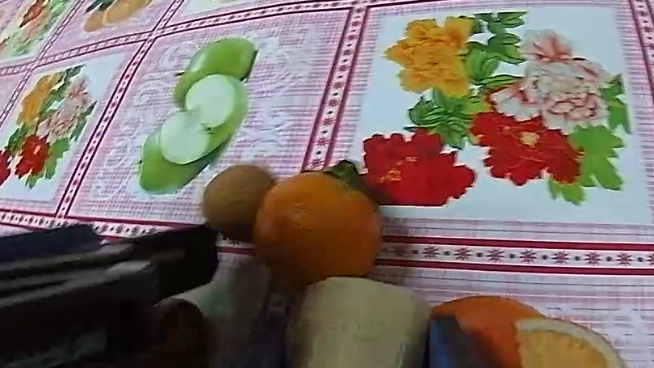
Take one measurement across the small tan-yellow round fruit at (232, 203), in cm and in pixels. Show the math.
Actual size ≈ 2.3 cm
Endpoints: (221, 233), (248, 165)
Size in pixels = √((248 - 221)² + (233 - 165)²) = 73 px
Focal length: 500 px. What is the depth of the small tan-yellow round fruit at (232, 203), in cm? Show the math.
Distance = focal length × actual size / size in pixels = 500 × 2.3 / 73 = 15.8 cm
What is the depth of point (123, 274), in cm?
7.8
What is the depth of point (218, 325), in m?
0.148
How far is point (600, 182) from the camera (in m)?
0.139
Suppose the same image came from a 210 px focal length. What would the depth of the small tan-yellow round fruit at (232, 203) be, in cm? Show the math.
Distance = focal length × actual size / size in pixels = 210 × 2.3 / 73 = 6.6 cm
